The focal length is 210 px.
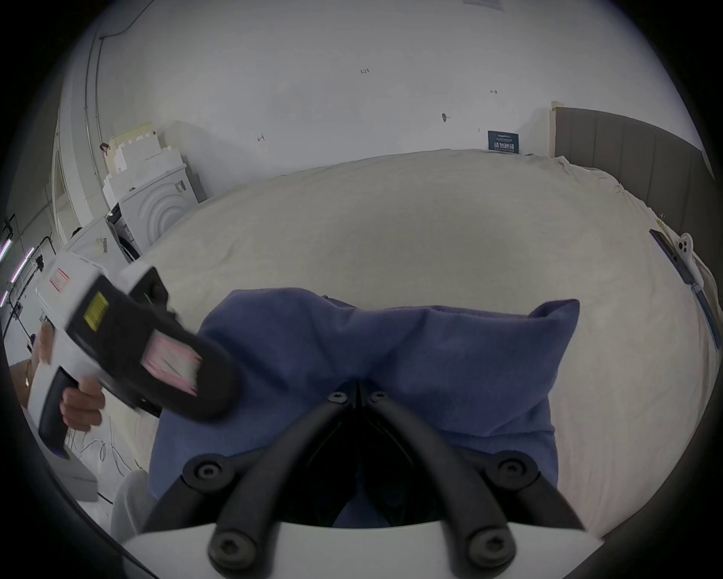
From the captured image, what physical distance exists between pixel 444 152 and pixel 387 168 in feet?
1.294

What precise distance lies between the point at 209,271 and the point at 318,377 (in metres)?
0.284

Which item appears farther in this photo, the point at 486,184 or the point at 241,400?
the point at 486,184

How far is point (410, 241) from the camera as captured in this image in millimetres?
238

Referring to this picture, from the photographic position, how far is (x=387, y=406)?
77mm

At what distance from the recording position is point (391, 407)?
0.248 feet

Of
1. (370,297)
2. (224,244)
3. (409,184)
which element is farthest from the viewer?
(409,184)

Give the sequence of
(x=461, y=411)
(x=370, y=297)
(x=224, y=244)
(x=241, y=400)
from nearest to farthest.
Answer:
(x=461, y=411) < (x=241, y=400) < (x=370, y=297) < (x=224, y=244)

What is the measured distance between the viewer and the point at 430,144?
2.826ft

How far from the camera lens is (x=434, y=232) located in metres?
0.244

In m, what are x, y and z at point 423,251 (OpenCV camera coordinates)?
(0.065, -0.041, 0.220)

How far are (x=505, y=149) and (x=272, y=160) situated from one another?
1272 millimetres

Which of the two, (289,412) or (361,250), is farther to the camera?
(361,250)

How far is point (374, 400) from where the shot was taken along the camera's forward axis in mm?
81

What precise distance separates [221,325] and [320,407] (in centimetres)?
10.6

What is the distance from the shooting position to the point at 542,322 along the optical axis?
0.331 feet

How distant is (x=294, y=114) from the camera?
0.837 metres

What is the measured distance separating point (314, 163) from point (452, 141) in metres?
0.733

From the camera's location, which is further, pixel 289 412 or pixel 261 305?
pixel 261 305

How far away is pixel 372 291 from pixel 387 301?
18mm

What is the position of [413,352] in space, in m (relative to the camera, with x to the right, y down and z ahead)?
(0.029, 0.035, 0.114)

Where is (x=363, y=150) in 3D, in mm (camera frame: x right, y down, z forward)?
(8, -706, 942)

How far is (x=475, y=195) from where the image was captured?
31.6 centimetres
